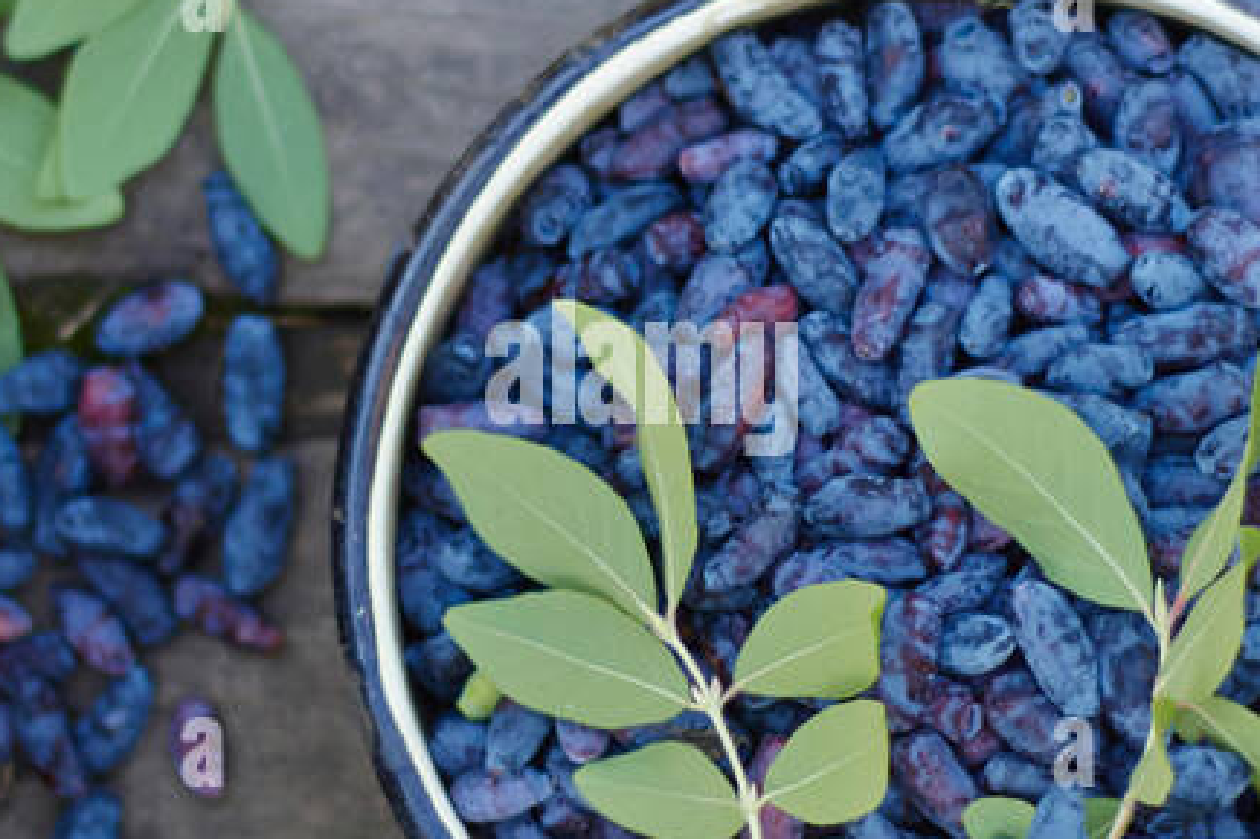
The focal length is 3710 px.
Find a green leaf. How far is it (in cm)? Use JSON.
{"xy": [645, 431], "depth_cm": 47.4}
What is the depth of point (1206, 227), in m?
0.544
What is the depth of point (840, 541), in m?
0.545
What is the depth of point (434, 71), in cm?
62.2
